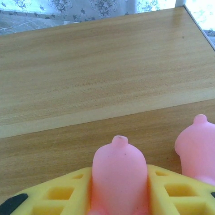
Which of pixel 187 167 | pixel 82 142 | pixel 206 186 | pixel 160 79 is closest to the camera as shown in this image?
pixel 206 186

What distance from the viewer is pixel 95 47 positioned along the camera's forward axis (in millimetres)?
163

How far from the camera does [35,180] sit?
0.107 metres

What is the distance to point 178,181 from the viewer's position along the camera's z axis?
2.76 inches

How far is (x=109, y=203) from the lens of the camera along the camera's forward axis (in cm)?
7.0

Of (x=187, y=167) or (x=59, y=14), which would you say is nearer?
(x=187, y=167)

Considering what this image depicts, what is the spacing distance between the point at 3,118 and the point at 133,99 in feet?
0.321

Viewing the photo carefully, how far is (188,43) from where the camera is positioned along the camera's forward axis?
0.510 feet

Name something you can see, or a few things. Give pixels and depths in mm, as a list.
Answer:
- shelf [85, 76]: 146 mm

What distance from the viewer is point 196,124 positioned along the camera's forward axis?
0.310 feet

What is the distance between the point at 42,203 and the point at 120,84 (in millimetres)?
99

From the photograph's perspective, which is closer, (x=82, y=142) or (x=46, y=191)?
(x=46, y=191)

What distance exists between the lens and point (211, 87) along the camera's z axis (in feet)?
0.422

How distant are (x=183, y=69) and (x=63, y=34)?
0.120 m

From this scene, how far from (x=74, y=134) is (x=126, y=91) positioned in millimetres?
50

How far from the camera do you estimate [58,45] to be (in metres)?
0.169

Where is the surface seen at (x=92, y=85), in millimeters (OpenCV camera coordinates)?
(-12, -17, 140)

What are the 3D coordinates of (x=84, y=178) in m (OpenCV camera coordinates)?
(-0.010, 0.031, 0.077)
